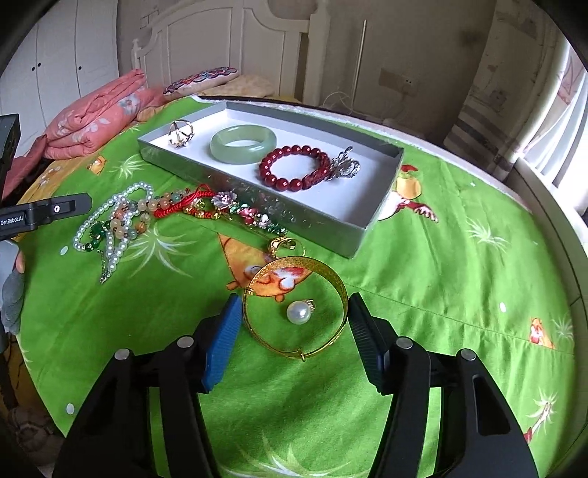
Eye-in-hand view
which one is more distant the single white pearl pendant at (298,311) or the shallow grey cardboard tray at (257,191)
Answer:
The shallow grey cardboard tray, by depth.
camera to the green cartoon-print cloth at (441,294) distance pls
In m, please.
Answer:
Around 0.141 m.
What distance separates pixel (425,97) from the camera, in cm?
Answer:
73.2 cm or so.
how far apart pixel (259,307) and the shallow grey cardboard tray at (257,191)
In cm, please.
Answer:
Looks like 8.1 cm.
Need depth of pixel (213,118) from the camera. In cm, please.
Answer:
Around 30.9 cm.
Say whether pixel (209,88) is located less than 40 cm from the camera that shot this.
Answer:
No
